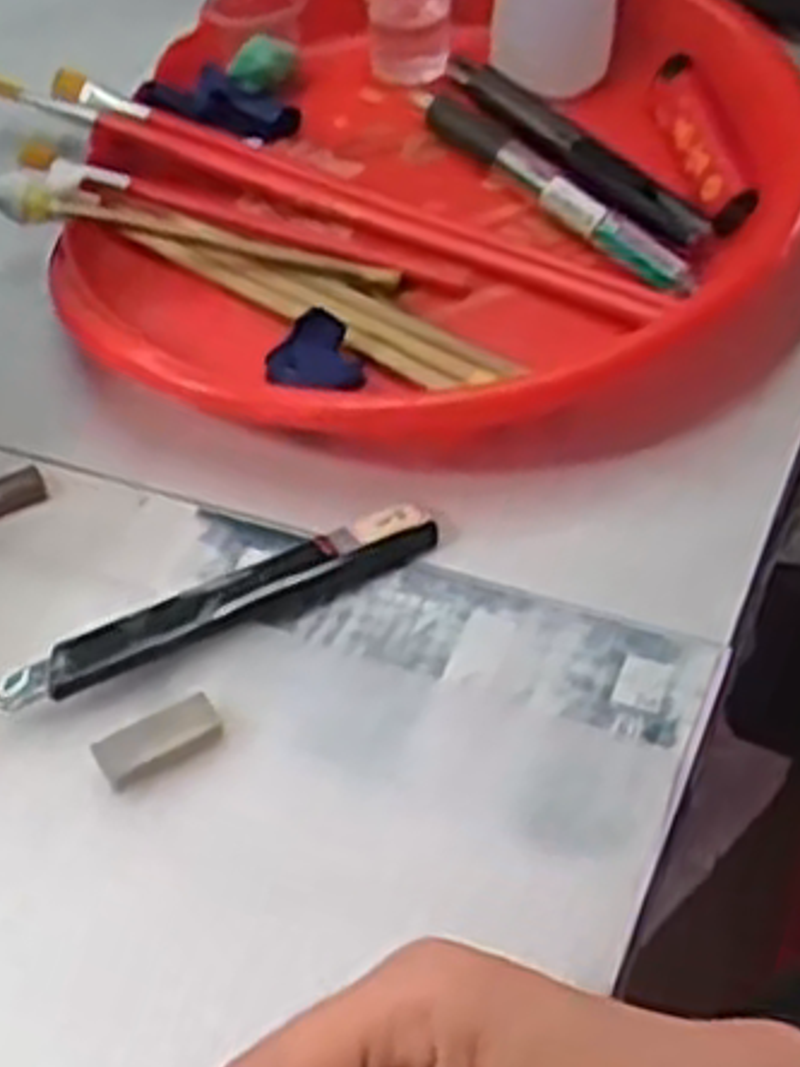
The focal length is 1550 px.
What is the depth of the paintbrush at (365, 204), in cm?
53.4
